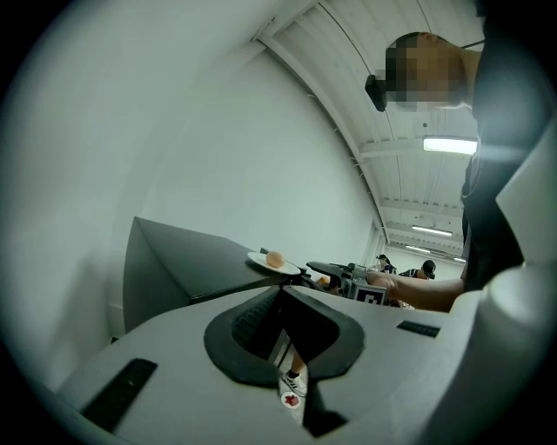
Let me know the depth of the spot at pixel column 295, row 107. 1.015m
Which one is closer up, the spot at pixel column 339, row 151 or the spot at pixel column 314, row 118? the spot at pixel column 314, row 118
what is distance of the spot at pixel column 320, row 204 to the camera 1.407m
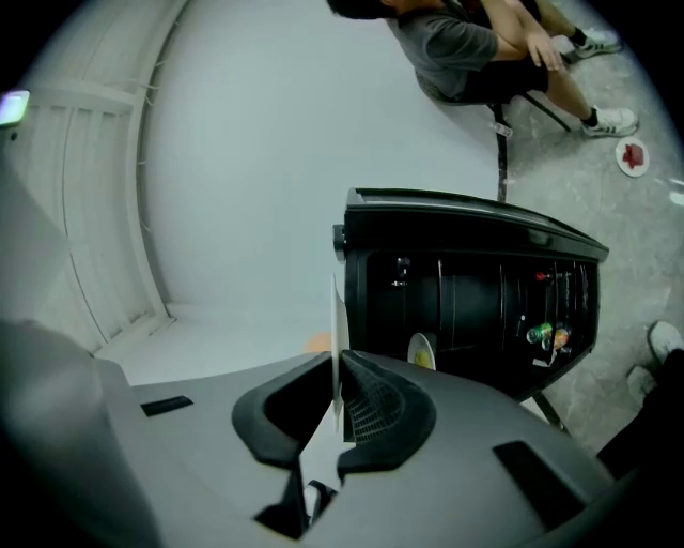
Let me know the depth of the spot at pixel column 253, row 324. 1.009m
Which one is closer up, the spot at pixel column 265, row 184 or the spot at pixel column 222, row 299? the spot at pixel column 265, row 184
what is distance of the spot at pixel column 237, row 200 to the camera 0.738m
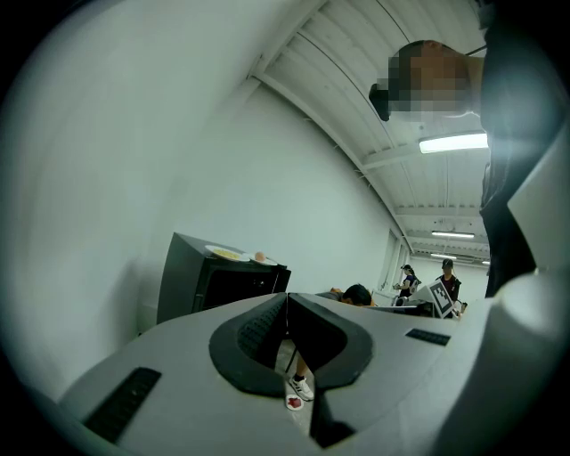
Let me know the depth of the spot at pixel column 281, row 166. 1.238m
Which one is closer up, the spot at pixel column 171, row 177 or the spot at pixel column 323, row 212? the spot at pixel column 171, row 177
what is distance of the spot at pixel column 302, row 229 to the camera 1.390m
